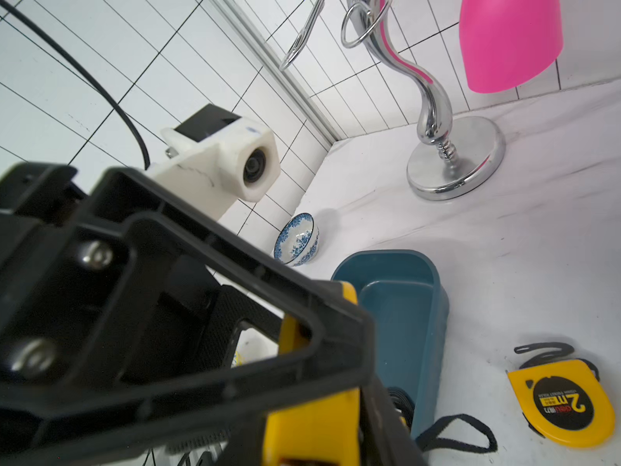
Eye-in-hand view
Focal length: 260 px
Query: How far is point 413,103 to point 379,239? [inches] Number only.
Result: 11.5
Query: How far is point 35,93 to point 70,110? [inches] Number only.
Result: 1.8
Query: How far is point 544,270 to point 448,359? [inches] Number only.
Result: 5.4
